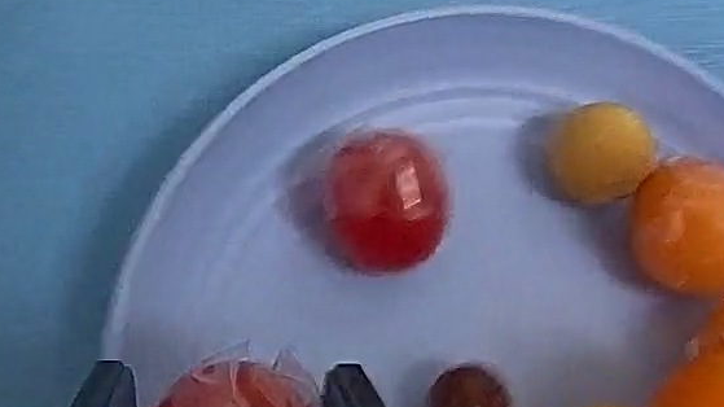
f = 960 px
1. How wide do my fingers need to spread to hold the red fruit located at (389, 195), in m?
0.029 m.
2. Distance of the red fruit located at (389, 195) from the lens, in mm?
219 mm.
